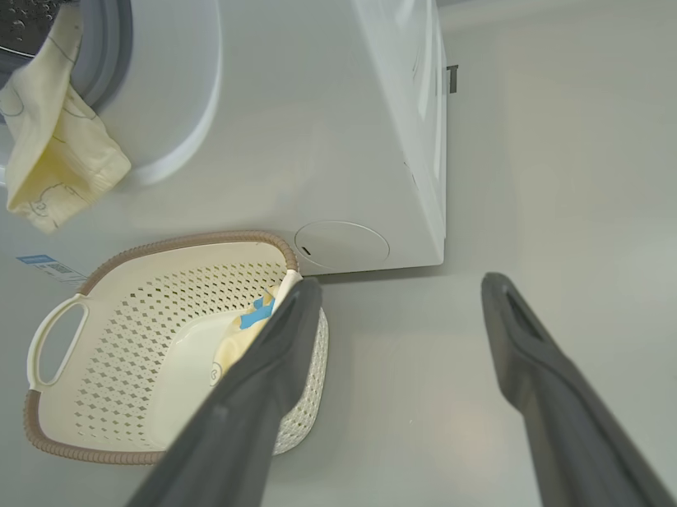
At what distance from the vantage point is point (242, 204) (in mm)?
429

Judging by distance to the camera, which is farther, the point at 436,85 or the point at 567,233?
the point at 436,85

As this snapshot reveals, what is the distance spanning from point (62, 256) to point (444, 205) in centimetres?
51.6

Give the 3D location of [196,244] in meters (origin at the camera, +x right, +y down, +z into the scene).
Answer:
(-0.162, -0.012, 0.498)

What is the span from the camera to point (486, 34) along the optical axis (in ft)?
2.341

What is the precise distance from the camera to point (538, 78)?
61.0cm

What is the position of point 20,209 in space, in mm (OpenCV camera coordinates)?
(-261, -37, 367)

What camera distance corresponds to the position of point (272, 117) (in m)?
0.321

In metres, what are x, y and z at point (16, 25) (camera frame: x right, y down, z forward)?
(-0.334, -0.237, 0.447)

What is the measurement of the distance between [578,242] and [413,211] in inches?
8.69

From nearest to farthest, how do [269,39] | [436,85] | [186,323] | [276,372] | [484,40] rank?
[276,372], [269,39], [436,85], [186,323], [484,40]

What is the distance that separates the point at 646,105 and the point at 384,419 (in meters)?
0.556

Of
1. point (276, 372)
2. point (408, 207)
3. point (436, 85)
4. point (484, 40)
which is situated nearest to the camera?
point (276, 372)

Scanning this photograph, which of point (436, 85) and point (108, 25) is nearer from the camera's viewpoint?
point (108, 25)

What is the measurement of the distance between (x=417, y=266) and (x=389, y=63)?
11.10 inches

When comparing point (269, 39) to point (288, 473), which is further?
point (288, 473)

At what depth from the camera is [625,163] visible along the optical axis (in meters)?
0.475

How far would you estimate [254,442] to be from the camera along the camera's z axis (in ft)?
0.235

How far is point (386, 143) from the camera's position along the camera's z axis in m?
0.323

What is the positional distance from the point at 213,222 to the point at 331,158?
18.2 centimetres

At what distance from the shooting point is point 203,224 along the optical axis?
0.475 meters

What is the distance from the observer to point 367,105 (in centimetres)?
29.5

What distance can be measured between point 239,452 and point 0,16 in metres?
0.578
